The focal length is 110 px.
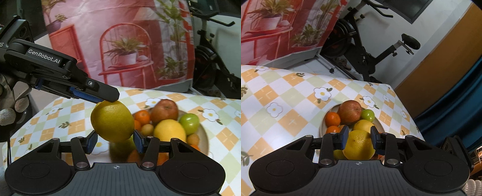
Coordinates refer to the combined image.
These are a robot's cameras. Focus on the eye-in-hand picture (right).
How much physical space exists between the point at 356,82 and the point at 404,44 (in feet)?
2.534

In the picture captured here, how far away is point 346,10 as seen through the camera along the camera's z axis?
924 millimetres

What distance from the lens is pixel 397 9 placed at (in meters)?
1.001

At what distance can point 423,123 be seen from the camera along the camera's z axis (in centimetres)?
85.2

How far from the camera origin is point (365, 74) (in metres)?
1.226

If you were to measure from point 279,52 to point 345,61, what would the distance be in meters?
0.833

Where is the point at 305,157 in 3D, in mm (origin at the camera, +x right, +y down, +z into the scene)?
(-34, 35, 59)

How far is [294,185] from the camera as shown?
0.122 ft

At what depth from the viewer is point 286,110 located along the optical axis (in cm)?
23.1

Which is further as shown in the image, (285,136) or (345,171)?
(285,136)

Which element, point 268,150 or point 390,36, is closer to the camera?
point 268,150

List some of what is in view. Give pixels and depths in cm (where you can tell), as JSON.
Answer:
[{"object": "checked flower-print cloth", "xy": [290, 96], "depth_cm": 26.1}, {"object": "red apple", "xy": [350, 112], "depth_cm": 25.3}, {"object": "green fruit", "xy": [368, 115], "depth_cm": 29.0}, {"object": "blue curtain", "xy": [459, 113]}, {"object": "yellow fruit", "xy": [363, 126], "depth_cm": 23.3}, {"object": "exercise bike", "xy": [361, 50], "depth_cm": 91.1}]

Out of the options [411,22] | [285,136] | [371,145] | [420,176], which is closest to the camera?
[420,176]

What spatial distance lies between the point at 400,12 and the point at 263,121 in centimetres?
158.9

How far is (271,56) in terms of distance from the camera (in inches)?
22.76

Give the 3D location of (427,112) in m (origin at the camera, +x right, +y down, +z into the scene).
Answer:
(0.565, 0.089, 0.819)

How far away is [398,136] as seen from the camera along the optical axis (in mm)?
381

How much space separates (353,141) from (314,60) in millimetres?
1288
